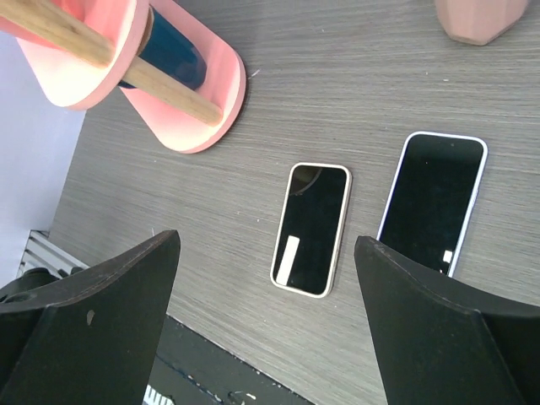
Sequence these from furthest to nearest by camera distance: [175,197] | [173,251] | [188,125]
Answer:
[175,197] > [188,125] > [173,251]

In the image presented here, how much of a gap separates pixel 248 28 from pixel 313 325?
1.404 ft

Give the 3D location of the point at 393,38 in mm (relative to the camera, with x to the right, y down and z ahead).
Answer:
(141, -188, 377)

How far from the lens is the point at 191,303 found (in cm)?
46.4

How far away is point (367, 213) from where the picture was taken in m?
0.360

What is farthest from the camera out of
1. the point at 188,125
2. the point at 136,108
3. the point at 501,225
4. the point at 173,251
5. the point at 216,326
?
the point at 136,108

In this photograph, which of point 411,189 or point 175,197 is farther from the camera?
point 175,197

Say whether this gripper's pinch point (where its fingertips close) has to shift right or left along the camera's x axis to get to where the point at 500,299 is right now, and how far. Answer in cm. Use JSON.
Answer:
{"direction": "right", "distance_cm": 5.7}

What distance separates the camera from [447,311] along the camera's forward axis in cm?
7.2

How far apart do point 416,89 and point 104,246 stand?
0.551 m

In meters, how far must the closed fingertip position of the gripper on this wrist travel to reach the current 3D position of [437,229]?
0.228

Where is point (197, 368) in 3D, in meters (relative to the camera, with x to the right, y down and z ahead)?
(-0.100, 0.223, 0.441)

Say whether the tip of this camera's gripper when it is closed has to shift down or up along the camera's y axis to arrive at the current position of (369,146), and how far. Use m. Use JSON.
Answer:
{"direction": "up", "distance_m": 0.081}

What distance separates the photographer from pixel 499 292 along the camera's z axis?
0.288m

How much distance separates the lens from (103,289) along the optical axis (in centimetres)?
8.3

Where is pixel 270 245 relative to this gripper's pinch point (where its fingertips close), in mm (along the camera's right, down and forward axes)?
(2, 36, 265)

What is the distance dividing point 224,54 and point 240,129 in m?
0.110

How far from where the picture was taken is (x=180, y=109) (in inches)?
16.00

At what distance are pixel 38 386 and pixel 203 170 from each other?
441 mm

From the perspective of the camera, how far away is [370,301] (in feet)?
0.410

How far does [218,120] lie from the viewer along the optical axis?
44.9cm

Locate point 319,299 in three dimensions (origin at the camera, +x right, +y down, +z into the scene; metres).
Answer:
(0.054, 0.109, 0.371)

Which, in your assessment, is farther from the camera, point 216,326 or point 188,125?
point 188,125

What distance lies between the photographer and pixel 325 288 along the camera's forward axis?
36.3 cm

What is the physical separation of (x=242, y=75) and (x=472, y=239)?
34.4cm

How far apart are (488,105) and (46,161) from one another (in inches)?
32.15

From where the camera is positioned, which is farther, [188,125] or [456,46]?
[188,125]
